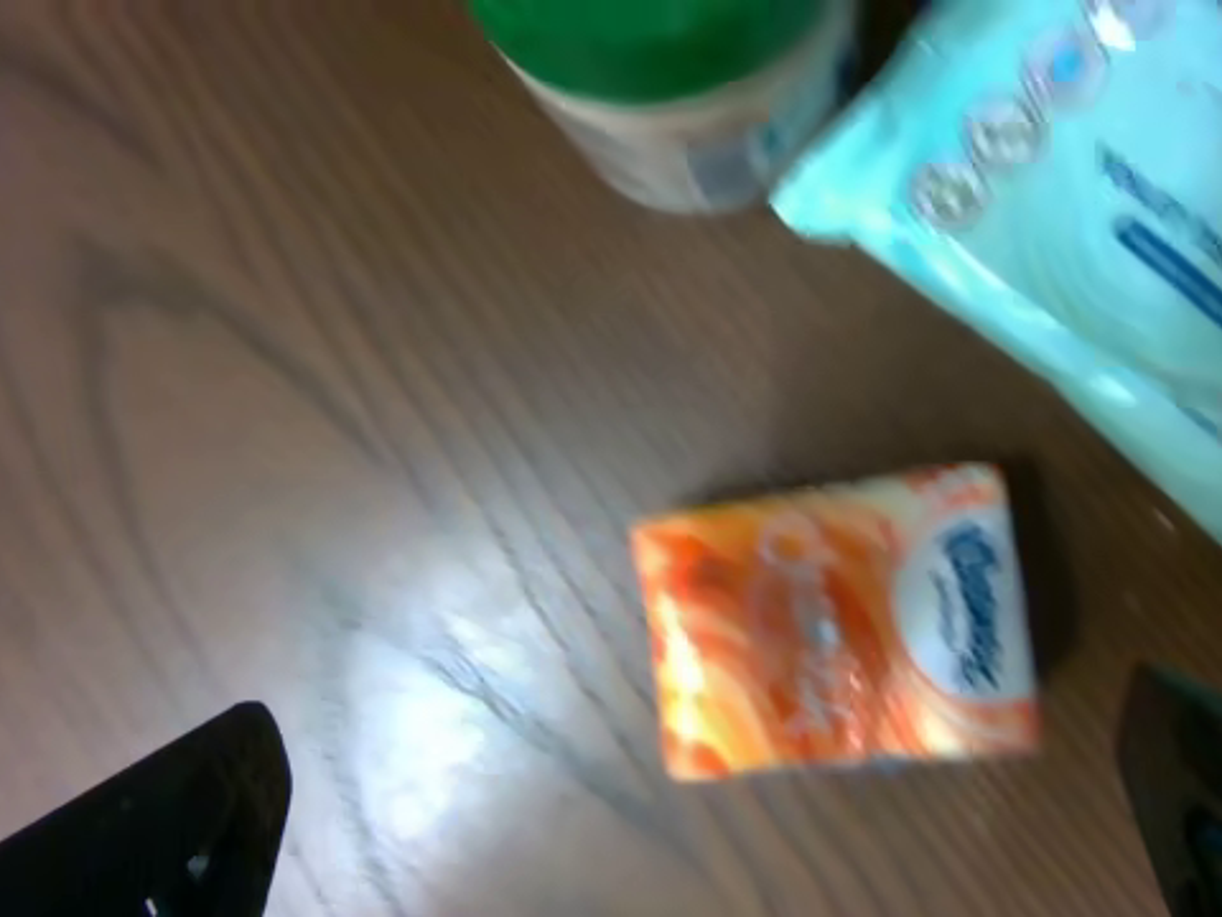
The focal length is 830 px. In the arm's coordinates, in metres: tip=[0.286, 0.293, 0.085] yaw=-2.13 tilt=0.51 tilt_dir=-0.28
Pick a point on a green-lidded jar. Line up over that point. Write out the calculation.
Green-lidded jar: at (665, 75)
Where the gripper would land: (731, 657)
Error right in the image ≈ -0.006 m
Error up in the image ≈ 0.091 m
Image right, in the arm's axes = (cos(yaw), sin(yaw)) = (cos(-2.13), sin(-2.13)) = (-0.531, -0.848)
Image up, in the arm's axes = (-sin(yaw), cos(yaw)) = (0.848, -0.531)
Move = error right × image right + error up × image up = -0.006 × (-0.531, -0.848) + 0.091 × (0.848, -0.531) = (0.080, -0.043) m
Goal = tip + move = (0.286, 0.293) + (0.080, -0.043) = (0.366, 0.250) m
Distance to move = √(0.080² + (-0.043)²) = 0.091 m
Already lined up (within 0.02 m)? 0.091 ≥ 0.02, so no
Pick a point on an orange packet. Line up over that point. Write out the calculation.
Orange packet: at (838, 648)
Where the gripper would land: (731, 657)
Error right in the image ≈ 0.020 m
Error up in the image ≈ 0.002 m
Image right, in the arm's axes = (cos(yaw), sin(yaw)) = (cos(-2.13), sin(-2.13)) = (-0.531, -0.848)
Image up, in the arm's axes = (-sin(yaw), cos(yaw)) = (0.848, -0.531)
Move = error right × image right + error up × image up = 0.020 × (-0.531, -0.848) + 0.002 × (0.848, -0.531) = (-0.009, -0.018) m
Goal = tip + move = (0.286, 0.293) + (-0.009, -0.018) = (0.277, 0.275) m
Distance to move = √((-0.009)² + (-0.018)²) = 0.02012 m
Already lined up (within 0.02 m)? 0.02012 ≥ 0.02, so no
